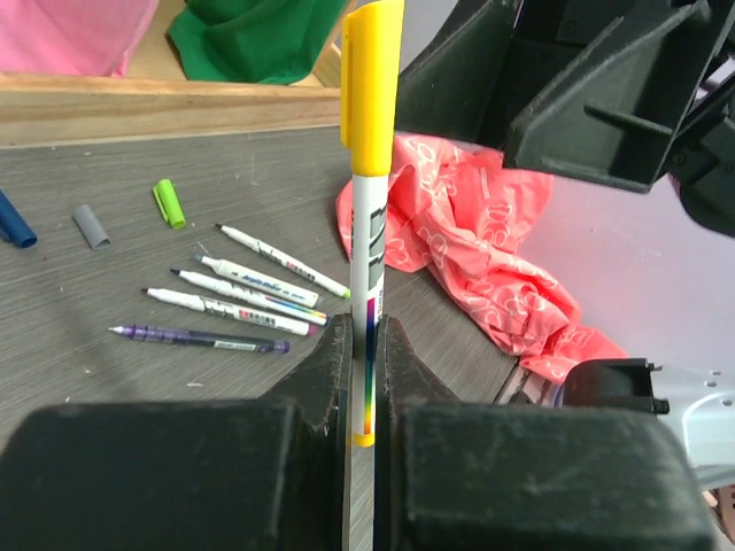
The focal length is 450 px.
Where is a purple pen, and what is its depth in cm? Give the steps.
Position in the image: (152, 333)
Opposite edges: (109, 329), (288, 347)
Size in the image = sqrt((288 - 109)^2 + (347 - 329)^2) = 180 px
Physical size: about 12.1 cm
Depth = focal length * physical size / size in the image = 450 * 12.1 / 180 = 30.2 cm
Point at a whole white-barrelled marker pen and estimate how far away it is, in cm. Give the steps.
Position in the image: (225, 269)
Opposite edges: (195, 257), (319, 303)
Size in the image = sqrt((319 - 195)^2 + (303 - 257)^2) = 132 px
Physical size: about 10.7 cm
Depth = focal length * physical size / size in the image = 450 * 10.7 / 132 = 36.5 cm
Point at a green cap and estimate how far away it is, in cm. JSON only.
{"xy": [164, 192], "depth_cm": 35.0}
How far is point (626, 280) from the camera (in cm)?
59.9
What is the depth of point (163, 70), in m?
0.443
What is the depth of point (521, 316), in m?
0.520
